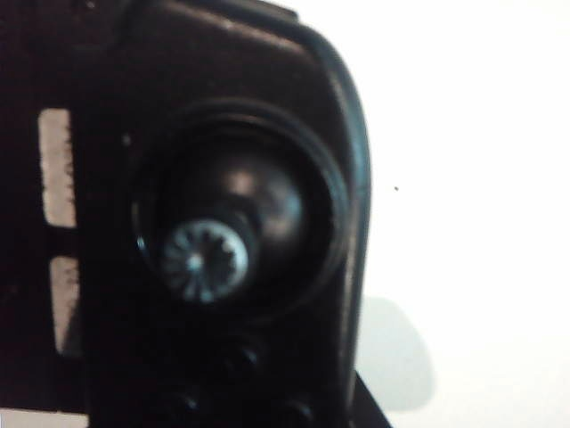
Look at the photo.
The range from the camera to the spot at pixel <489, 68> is 8.8 centimetres.
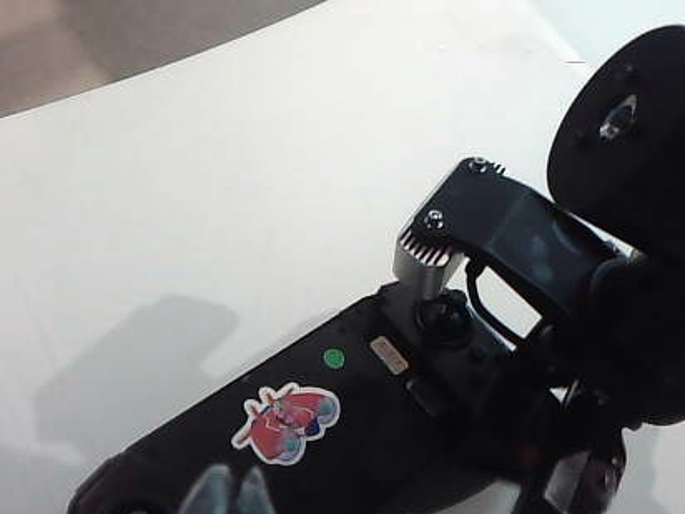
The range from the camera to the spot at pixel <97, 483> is 28.9 centimetres.
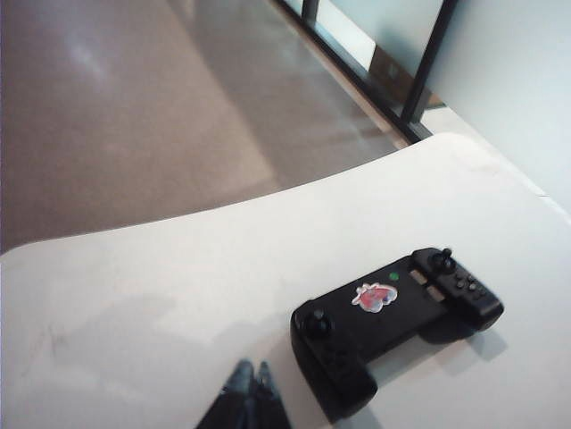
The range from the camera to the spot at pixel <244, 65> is 227.6 centimetres.
